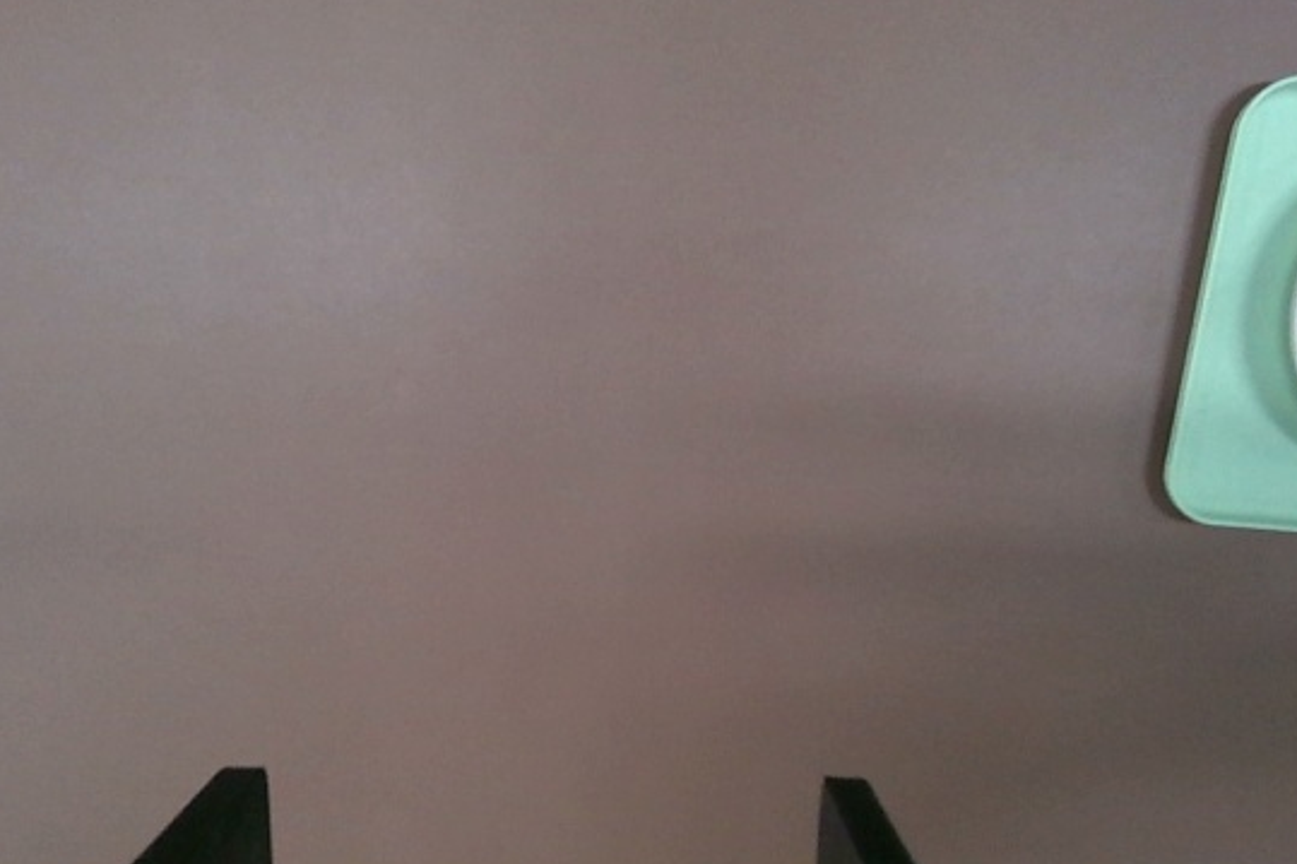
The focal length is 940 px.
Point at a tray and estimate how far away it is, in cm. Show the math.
Location: (1257, 460)
Opposite edges: (1265, 90), (1265, 528)
Span in the image = 528 - 90 = 438 px
Actual span ~ 26.4 cm
Depth = focal length * actual span / span in the image = 940 * 26.4 / 438 = 56.7 cm
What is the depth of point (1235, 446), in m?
0.575
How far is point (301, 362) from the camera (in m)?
0.569
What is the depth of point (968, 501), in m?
0.585
